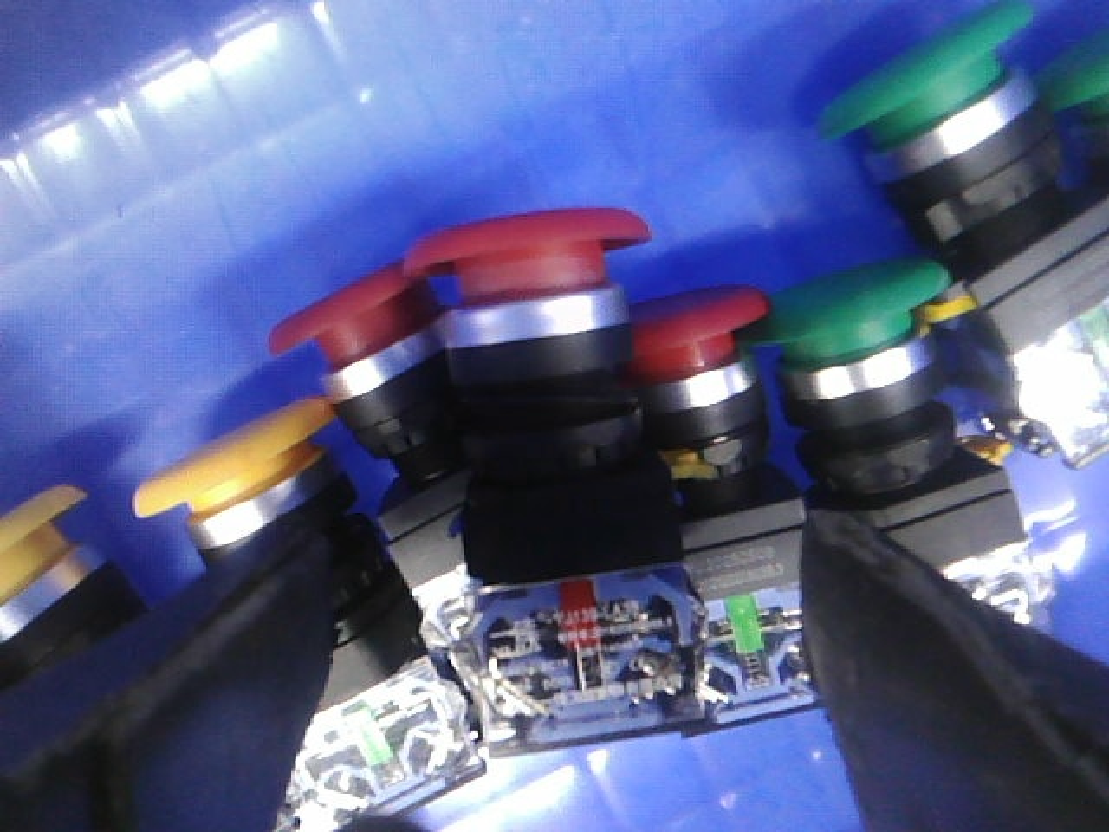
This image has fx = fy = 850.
[request] If a cloth were dragged sideways across the view toward the right, which would be the final one it met, the green button seen at <945, 73> or the tipped-over red button seen at <683, 330>?
[reply] the green button
[request] In a 1x2 grid whose cells are indexed by decreasing x, which cell contains the green button seen at <945, 73>, column 1 or column 0?
[reply] column 0
[request] If the robot turns its camera a little to the left, does the yellow button seen at <267, 451> move toward the middle of the view?
[reply] yes
[request] Suppose the yellow button seen at <267, 451> is dragged straight away from the tipped-over red button seen at <683, 330>. Which way does it move in the camera's view, right or left?
[reply] left
